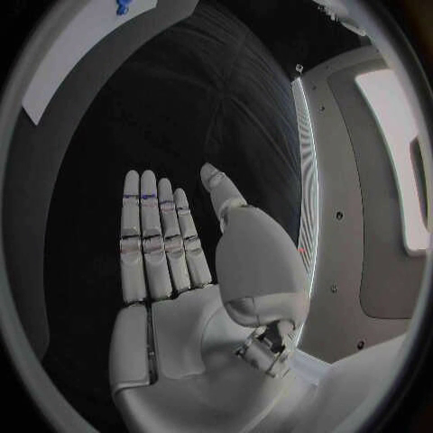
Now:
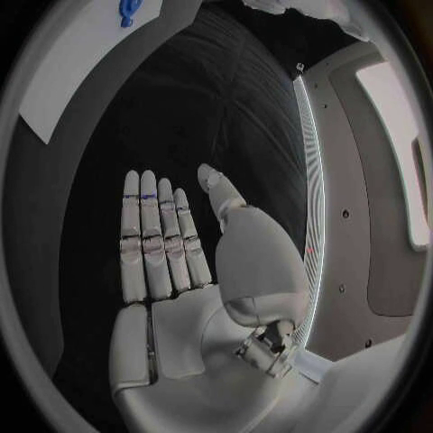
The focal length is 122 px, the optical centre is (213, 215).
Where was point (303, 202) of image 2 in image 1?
[297, 203]
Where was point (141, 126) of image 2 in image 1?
[135, 118]
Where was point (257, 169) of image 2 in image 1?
[252, 167]
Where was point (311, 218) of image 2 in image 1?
[305, 219]
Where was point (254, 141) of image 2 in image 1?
[250, 138]
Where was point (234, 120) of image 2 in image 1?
[230, 116]
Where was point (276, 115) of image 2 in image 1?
[273, 114]
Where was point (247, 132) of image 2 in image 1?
[243, 129]
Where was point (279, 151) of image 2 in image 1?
[275, 150]
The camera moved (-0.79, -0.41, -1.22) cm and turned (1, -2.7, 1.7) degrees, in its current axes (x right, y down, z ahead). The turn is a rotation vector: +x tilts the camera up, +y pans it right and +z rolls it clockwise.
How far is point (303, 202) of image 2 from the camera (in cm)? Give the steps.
Match in image 1: (297, 203)
Lens distortion: too large to triangulate
Depth ≈ 104.3 cm
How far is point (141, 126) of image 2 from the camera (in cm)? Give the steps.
Match in image 1: (135, 118)
Lens distortion: too large to triangulate
Depth ≈ 48.4 cm
